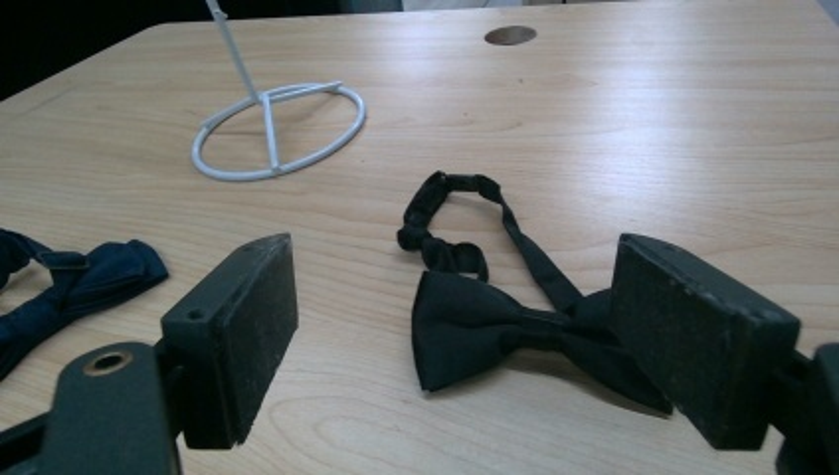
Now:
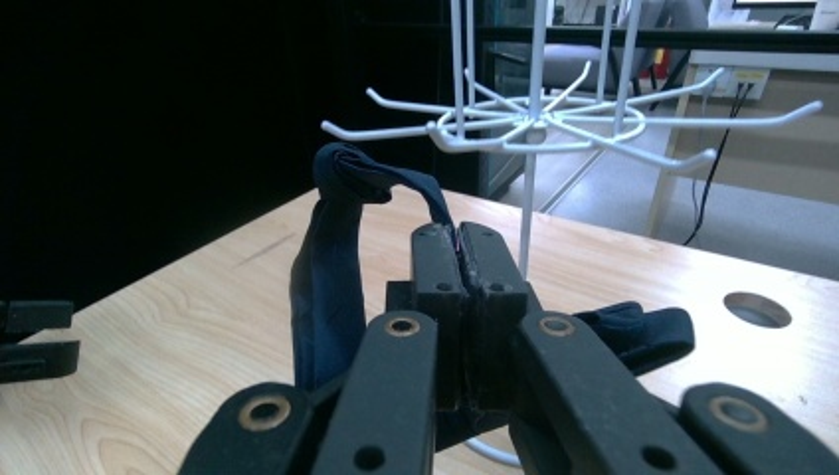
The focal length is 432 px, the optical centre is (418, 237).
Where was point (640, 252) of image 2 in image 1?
[422, 20]
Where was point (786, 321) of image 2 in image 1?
[532, 37]
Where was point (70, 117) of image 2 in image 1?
out of view
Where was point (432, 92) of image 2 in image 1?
out of view
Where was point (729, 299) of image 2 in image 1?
[489, 34]
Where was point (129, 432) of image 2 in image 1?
out of view
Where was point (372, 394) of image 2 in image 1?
on the gripper
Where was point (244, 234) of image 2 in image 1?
[21, 97]
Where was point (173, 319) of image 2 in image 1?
out of view
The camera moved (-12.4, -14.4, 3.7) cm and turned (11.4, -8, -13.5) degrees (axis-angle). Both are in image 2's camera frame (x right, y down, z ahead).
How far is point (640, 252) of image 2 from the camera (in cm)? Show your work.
Match in image 1: (422, 20)
Lens distortion: small
With the camera's turn undone = (422, 20) rotated by (-11.4, 8, 13.5) degrees = (518, 129)
Disparity in y = 129 - 252 = -123 px
Pixels from centre = 129 - 237 = -108 px
Depth = (focal length * move down - pixels from centre * move ahead) / disparity = (432 * (-14.4) - (-108) * 3.7) / (-123) = (-6220.8 - (-399.6)) / (-123) = -5821.2 / (-123) = 47.3 cm
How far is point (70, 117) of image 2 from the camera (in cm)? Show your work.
Match in image 1: out of view, so can't triangulate
Depth ~ 80.7 cm
